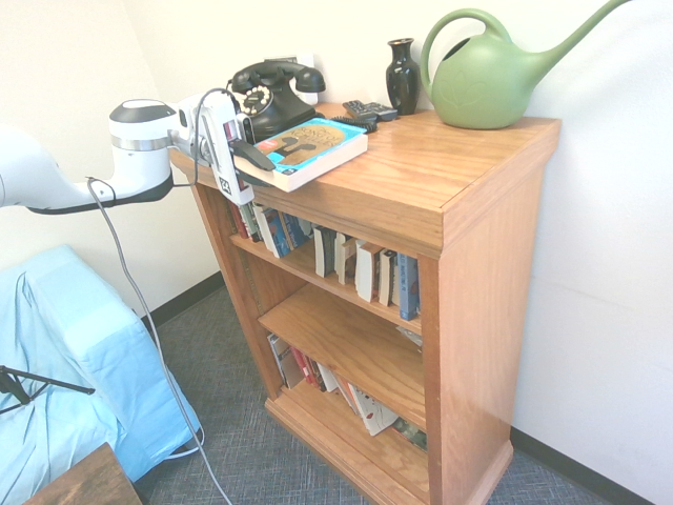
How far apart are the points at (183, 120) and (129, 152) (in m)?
0.11
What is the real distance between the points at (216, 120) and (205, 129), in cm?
6.0
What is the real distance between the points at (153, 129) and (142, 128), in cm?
1.7
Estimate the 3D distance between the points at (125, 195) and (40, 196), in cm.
14.9
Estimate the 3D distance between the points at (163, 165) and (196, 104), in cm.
15.3
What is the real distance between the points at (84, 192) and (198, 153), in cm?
19.2
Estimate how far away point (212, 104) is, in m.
0.63
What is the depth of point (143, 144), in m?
0.71
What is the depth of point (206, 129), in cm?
69.5
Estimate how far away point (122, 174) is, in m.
0.73
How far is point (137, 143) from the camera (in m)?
0.70
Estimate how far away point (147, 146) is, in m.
0.71
